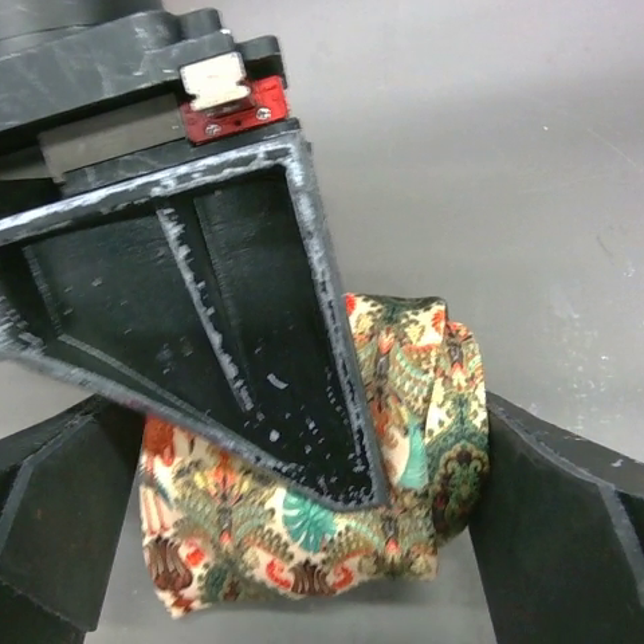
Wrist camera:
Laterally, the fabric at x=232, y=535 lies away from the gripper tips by 1.3 cm left.
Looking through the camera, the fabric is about 11.5 cm away.
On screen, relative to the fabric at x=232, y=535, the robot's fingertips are higher.
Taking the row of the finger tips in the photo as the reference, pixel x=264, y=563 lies below it.
